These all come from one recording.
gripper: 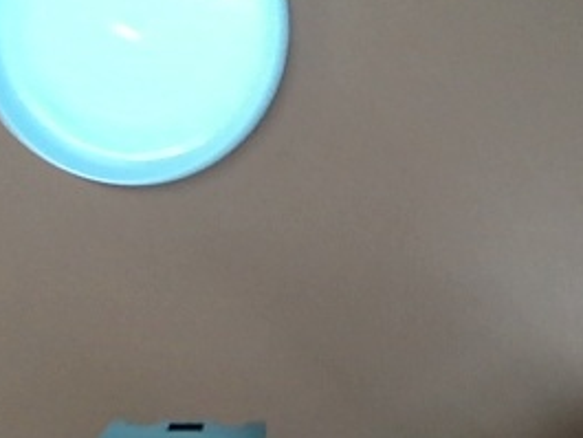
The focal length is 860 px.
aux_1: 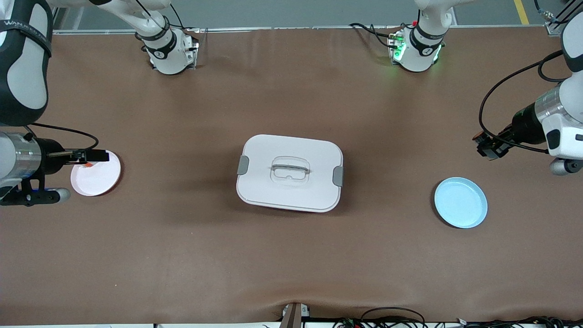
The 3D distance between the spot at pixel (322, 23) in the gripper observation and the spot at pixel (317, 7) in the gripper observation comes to one centimetre.
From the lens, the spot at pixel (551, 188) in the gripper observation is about fifty-five centimetres away.
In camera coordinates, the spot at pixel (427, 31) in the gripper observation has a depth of fifty-three centimetres.
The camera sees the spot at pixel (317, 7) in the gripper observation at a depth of fifty-two centimetres.
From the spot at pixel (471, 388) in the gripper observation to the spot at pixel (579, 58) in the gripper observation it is twenty-two centimetres.
